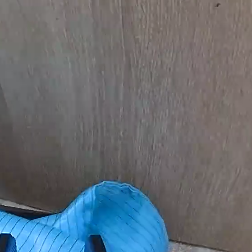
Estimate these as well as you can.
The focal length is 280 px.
The 3D distance between the grey-brown board located at (116, 50) and pixel (73, 74) comes to 3.1cm.
The direct distance between pixel (240, 159) and pixel (107, 75) works out to 9.5cm.
From the lens, the grey-brown board located at (116, 50) is about 14.6cm away.
From the viewpoint of this photo, pixel (73, 74) is 15.9cm away.
Of pixel (240, 159) and pixel (19, 160), the one farther from the camera is pixel (19, 160).
The estimated depth of pixel (249, 38) from the camera is 12.5cm.
Relative to pixel (107, 75), pixel (240, 229) is further back by 3.9cm.
Along the camera's viewing axis, pixel (146, 53) is 14.3cm out.
